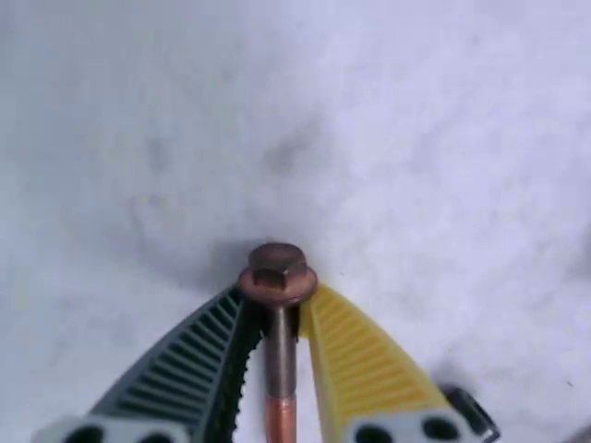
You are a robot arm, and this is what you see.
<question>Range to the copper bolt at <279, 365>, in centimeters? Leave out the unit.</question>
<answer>11.8</answer>
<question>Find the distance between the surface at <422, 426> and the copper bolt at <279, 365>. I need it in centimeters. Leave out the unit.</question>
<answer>5.1</answer>
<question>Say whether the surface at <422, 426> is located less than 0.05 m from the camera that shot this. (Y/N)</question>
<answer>N</answer>
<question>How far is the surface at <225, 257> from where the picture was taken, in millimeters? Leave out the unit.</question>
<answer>118</answer>
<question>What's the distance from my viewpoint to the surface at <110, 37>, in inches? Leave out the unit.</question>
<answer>3.8</answer>
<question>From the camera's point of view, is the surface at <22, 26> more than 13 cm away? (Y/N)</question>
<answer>N</answer>
